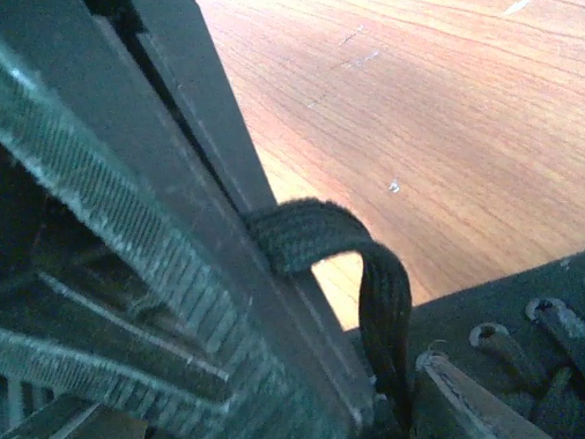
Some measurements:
> What's the camera depth reading for the surface at <223, 15> in meters? Just the number.
0.411
> What's the camera depth reading for the surface at <79, 200> in meters? Just the number.
0.051
> What's the camera depth reading for the surface at <135, 29> in meters? Just the number.
0.067
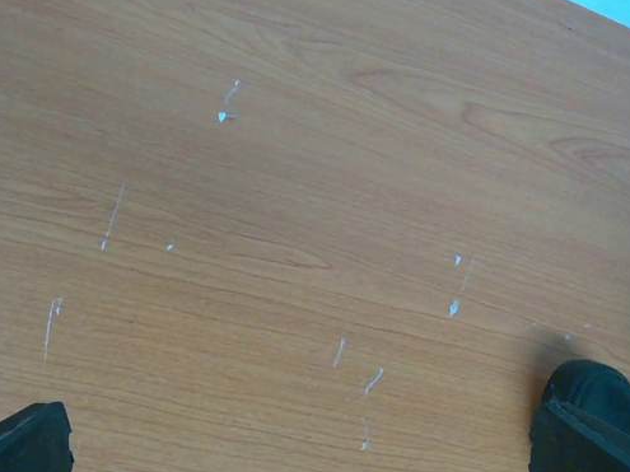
> What's the camera depth reading for the surface at <509, 41> in meters? Just the number.
0.496
> What's the camera depth reading for the surface at <577, 127> in meters? Just the number.
0.481
> What's the camera depth reading for the surface at <474, 211> in meters? Just the number.
0.404
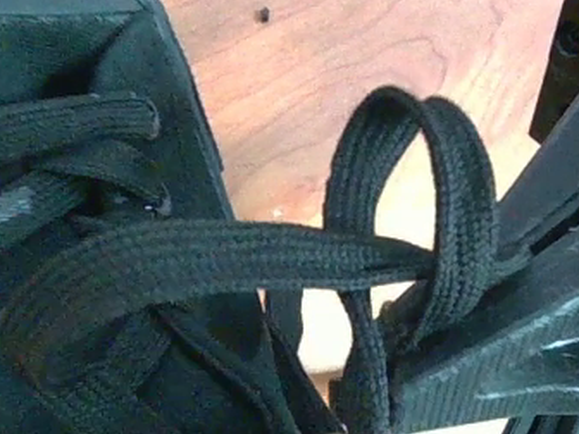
> What's the camera depth reading for the surface at <105, 415> in meters? Just the number.
0.109
> What's the camera depth reading for the surface at <154, 259> in meters? Just the number.
0.077
> What's the camera depth reading for the surface at <159, 255> in meters? Just the number.
0.077
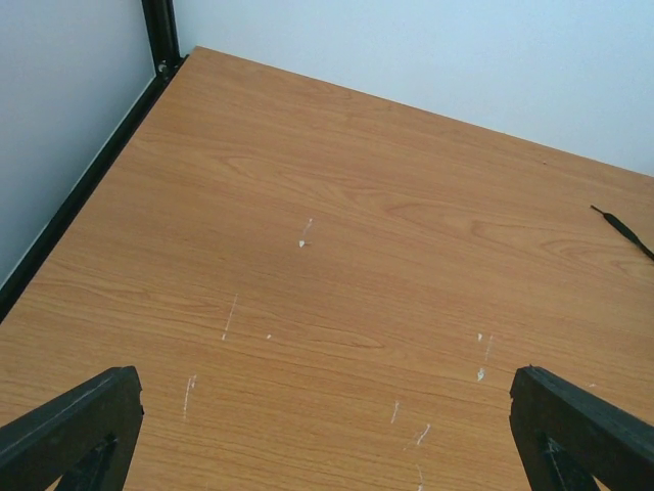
> What's the camera depth reading for the surface at <63, 162> in meters? Just the number.
0.438
> What's the camera depth reading for the surface at <151, 352> in meters? Just the number.
0.337
> What's the camera depth reading for the surface at <436, 276> in meters? Just the number.
0.434
